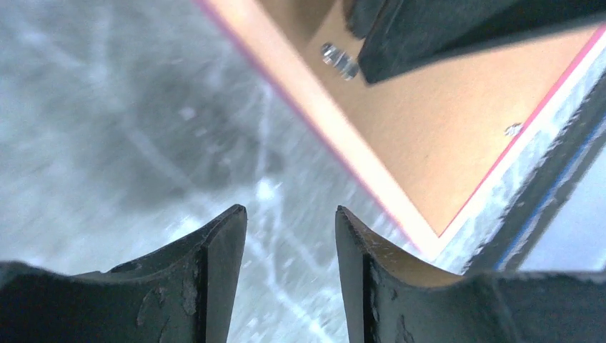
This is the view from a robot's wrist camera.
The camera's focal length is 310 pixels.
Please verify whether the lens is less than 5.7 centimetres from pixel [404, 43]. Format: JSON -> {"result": false}
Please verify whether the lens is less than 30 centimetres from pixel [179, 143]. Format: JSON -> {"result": true}
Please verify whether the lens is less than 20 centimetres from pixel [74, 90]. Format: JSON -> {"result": true}
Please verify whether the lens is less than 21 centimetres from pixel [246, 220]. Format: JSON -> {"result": true}
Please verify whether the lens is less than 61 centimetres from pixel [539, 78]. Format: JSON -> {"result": true}
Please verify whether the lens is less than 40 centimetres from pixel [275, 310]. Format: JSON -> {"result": true}
